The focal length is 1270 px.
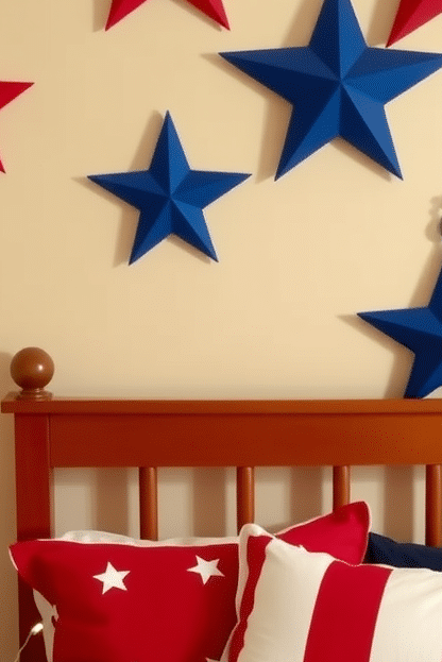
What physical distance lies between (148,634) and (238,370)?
51 centimetres

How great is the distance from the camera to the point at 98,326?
225cm

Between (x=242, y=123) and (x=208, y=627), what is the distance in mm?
857

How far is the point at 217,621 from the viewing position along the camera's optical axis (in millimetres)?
2000

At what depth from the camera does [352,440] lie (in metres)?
2.18

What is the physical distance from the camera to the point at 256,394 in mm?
2264

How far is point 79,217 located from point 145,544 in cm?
58

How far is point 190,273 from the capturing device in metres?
2.24

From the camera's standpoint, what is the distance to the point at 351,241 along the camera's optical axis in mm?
2237

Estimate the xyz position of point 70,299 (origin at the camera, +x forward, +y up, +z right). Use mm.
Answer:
(2244, 55, -260)

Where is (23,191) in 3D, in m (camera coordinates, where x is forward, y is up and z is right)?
(2.23, 0.24, -0.34)

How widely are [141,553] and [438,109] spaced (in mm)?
919

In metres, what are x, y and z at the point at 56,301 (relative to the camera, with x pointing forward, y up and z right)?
(2.24, 0.05, -0.28)

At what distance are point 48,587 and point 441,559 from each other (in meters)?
0.64

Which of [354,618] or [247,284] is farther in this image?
[247,284]

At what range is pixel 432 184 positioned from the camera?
2.23 metres

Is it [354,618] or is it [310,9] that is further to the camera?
[310,9]

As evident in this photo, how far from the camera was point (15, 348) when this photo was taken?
2254mm

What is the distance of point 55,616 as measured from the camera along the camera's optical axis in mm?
2041

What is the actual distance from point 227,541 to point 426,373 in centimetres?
46

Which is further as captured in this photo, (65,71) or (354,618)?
(65,71)
